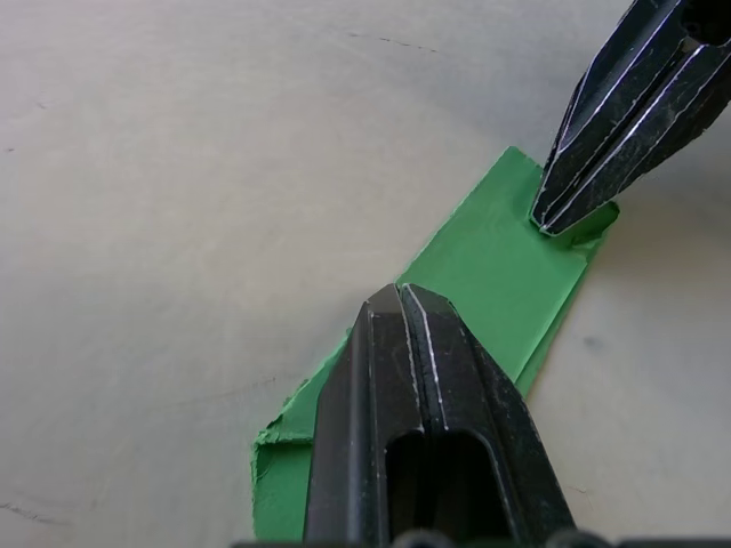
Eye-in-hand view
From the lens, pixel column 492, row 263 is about 112 millimeters away.
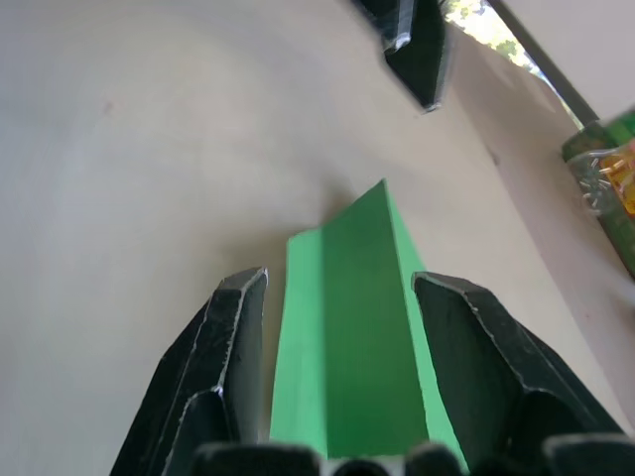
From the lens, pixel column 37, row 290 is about 113 millimeters away.
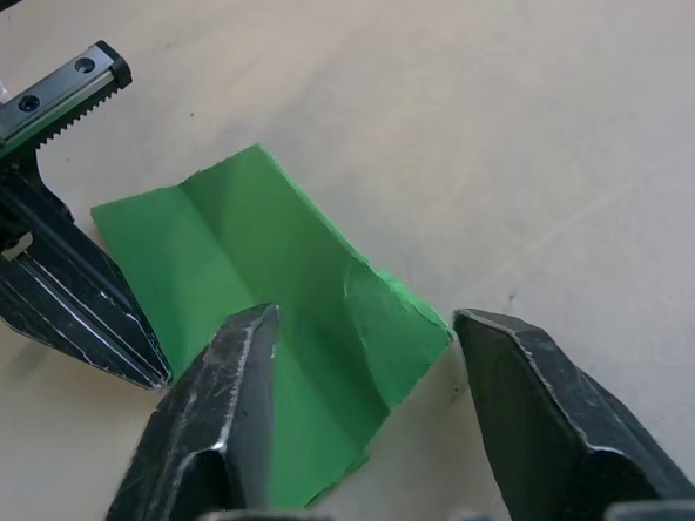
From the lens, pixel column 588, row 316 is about 105 millimeters away.
